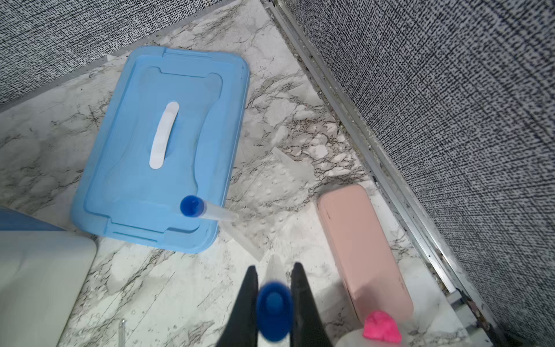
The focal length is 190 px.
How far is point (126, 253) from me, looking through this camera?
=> Roughly 29.9cm.
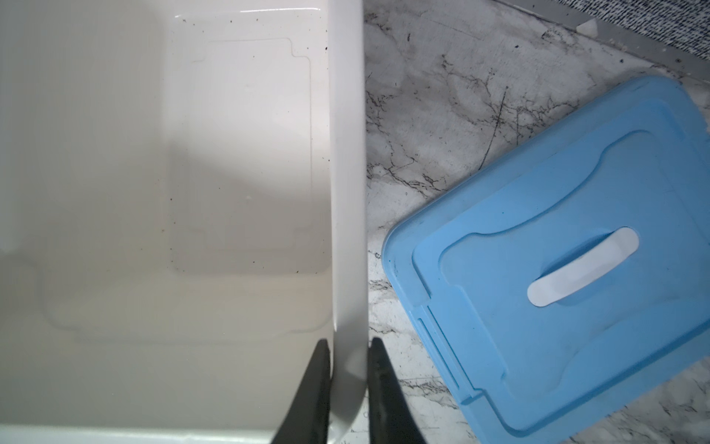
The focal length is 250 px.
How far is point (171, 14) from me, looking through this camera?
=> Roughly 24.6cm.
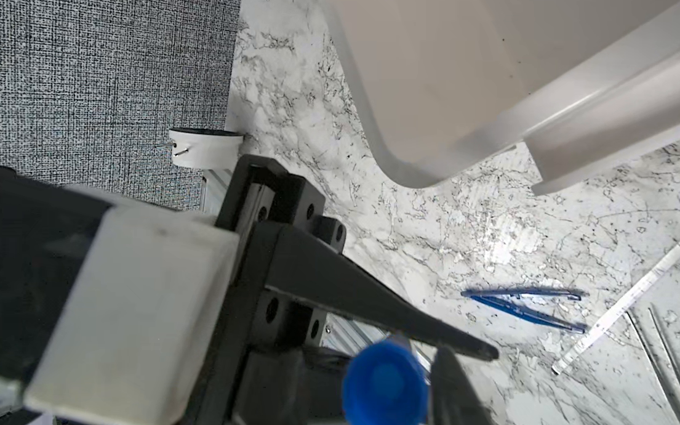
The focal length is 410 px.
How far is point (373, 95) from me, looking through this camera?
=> Roughly 23.2cm.
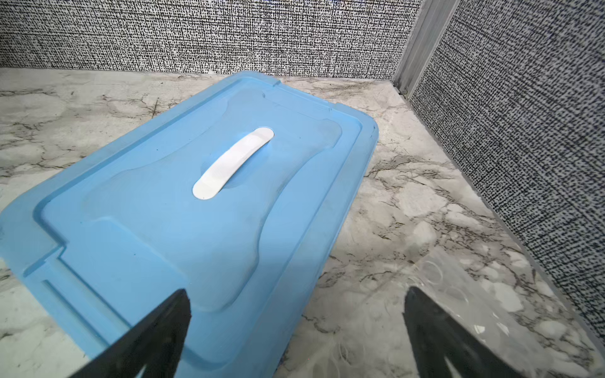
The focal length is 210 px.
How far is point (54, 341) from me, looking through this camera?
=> Roughly 13.2cm.
